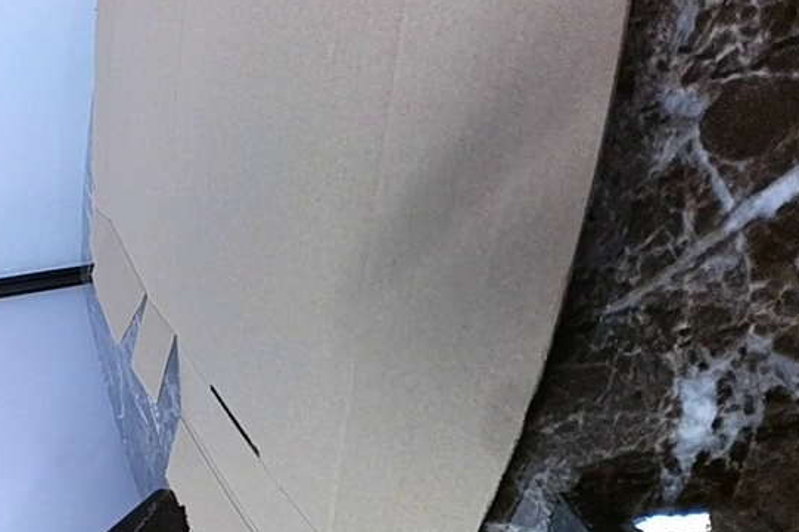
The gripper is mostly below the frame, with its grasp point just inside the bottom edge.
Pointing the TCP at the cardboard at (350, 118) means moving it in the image up.
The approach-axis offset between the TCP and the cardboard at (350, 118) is 7.8 cm.
